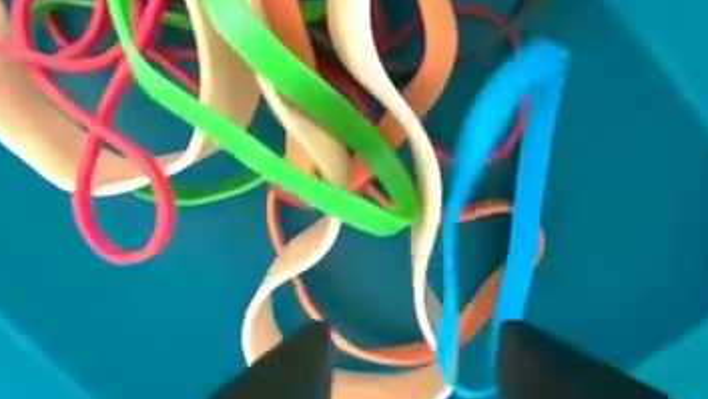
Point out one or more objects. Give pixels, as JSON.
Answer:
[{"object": "blue band", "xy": [486, 213]}]

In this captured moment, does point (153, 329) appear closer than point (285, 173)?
No

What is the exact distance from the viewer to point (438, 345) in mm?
139

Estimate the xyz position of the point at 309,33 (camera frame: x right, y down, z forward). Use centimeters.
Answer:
(-0.8, -3.0, 12.0)

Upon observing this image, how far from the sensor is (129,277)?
0.168 metres

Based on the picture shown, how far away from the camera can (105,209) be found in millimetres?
163

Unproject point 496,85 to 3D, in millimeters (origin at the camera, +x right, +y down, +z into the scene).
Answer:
(26, -21, 121)

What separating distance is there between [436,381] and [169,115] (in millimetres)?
89

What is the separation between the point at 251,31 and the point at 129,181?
0.043 meters

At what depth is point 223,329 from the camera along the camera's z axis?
6.68 inches

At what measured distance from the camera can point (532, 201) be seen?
0.469 feet

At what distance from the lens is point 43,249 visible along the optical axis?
0.168 meters

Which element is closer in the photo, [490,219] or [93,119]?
[93,119]

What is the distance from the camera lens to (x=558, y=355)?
87mm

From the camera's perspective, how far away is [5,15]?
0.424ft

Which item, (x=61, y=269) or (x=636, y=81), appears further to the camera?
(x=61, y=269)

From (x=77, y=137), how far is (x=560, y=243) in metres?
0.111

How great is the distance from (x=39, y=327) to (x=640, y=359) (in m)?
0.159
